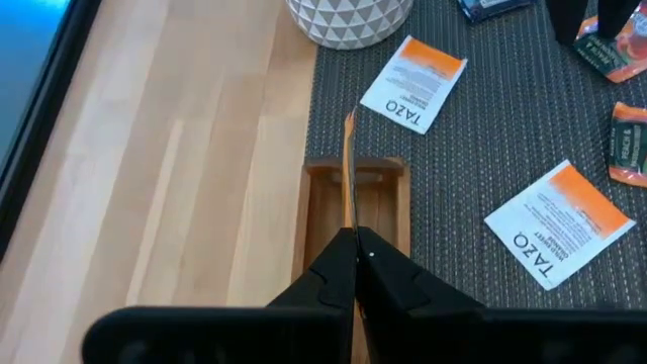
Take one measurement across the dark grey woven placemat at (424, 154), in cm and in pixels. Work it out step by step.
Actual size ≈ 25.5 cm
Endpoints: (306, 154), (607, 154)
Size in pixels = 607 − 306 = 301 px
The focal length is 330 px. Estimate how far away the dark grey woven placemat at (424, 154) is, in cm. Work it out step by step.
Depth = focal length × actual size ÷ size in pixels = 330 × 25.5 ÷ 301 = 28.0 cm
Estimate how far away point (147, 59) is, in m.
0.386
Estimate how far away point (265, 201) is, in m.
0.304
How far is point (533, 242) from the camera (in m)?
0.257
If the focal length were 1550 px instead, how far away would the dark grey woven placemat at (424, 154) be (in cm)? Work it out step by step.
Depth = focal length × actual size ÷ size in pixels = 1550 × 25.5 ÷ 301 = 131.3 cm
